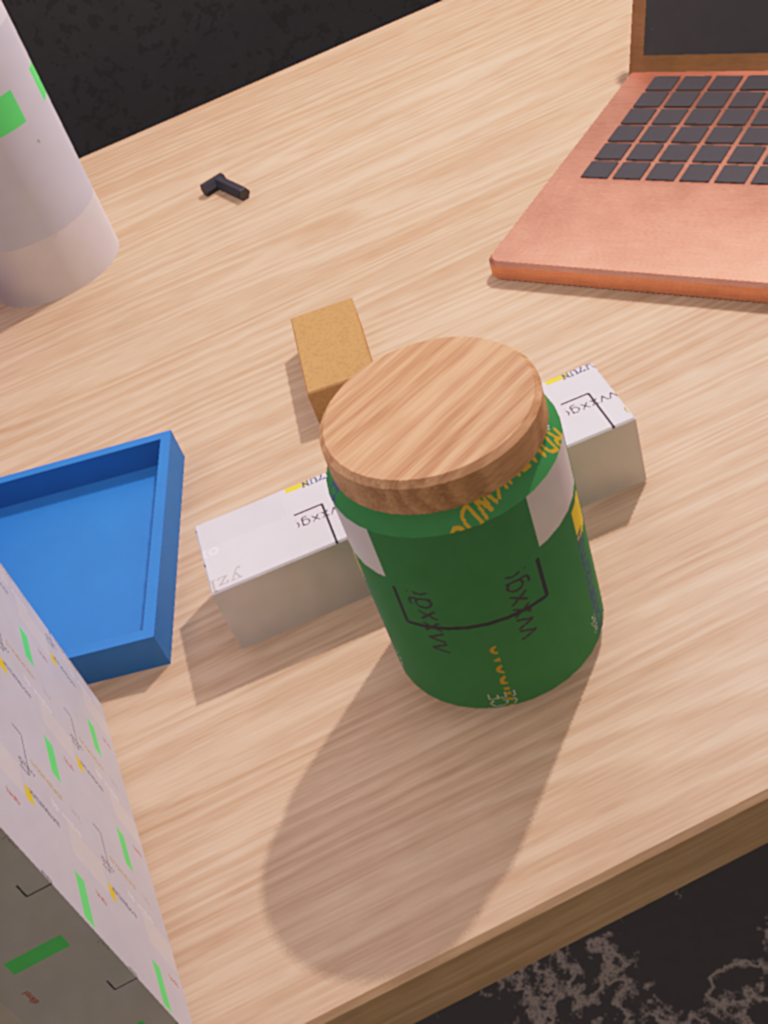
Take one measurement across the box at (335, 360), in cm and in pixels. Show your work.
Physical span ≈ 3.5 cm
Edges: (302, 371), (369, 350)
Span in the image = √((369 − 302)² + (371 − 350)²) = 70 px
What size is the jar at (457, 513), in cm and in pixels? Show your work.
Physical span ≈ 13.3 cm
Edges: (418, 342), (502, 706)
Span in the image = √((502 − 418)² + (706 − 342)²) = 374 px
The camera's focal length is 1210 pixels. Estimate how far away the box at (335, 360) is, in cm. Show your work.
Distance = focal length × physical span / span in the image = 1210 × 3.5 / 70 = 60.5 cm
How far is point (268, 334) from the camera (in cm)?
66.5
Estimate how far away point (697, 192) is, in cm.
62.7
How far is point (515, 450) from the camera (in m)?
0.37
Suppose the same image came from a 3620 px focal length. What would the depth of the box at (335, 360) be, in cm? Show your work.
Distance = focal length × physical span / span in the image = 3620 × 3.5 / 70 = 181.0 cm
